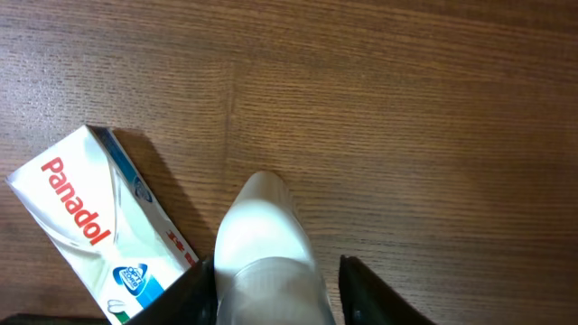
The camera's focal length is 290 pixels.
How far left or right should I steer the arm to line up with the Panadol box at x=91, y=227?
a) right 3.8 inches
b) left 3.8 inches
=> b) left 3.8 inches
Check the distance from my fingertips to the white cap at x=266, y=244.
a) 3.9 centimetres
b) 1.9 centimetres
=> b) 1.9 centimetres
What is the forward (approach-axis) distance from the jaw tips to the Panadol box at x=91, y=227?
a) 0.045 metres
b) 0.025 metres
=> a) 0.045 metres
